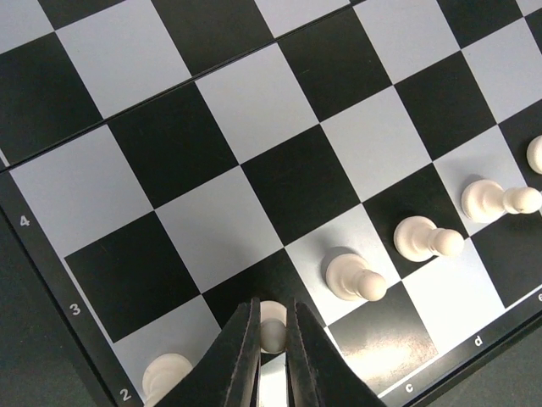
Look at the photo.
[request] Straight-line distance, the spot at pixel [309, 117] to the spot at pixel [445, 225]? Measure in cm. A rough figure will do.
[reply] 6 cm
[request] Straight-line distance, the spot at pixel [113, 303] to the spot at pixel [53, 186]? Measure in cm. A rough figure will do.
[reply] 4 cm
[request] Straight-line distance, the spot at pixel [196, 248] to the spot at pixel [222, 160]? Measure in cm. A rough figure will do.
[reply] 3 cm
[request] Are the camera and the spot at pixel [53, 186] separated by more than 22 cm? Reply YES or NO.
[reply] NO
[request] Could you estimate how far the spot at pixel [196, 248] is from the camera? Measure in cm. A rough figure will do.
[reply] 11 cm
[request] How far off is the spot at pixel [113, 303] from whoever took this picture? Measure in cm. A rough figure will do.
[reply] 10 cm
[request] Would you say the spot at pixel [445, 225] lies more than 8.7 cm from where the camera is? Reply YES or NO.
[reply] YES
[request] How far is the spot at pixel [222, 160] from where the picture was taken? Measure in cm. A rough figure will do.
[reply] 11 cm
